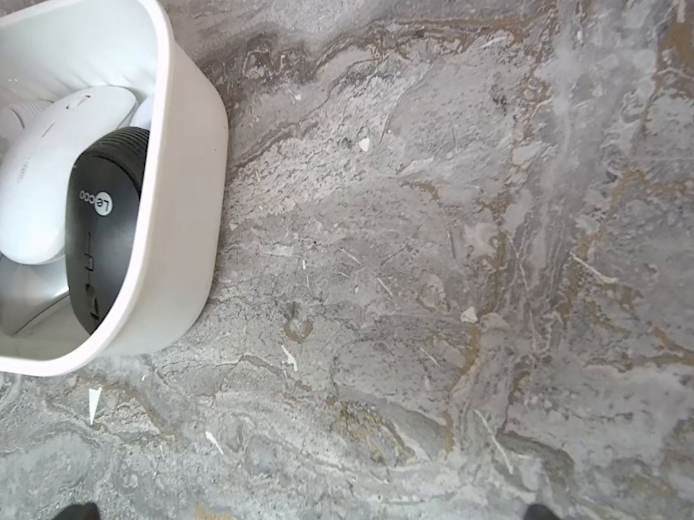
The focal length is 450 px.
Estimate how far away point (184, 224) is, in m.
0.193
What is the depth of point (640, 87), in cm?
16.8
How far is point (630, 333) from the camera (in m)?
0.156
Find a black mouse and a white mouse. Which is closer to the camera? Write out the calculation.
Black mouse: pixel (105, 184), depth ≈ 19.1 cm
White mouse: pixel (29, 189), depth ≈ 22.3 cm
Depths: 19.1 < 22.3
Answer: black mouse
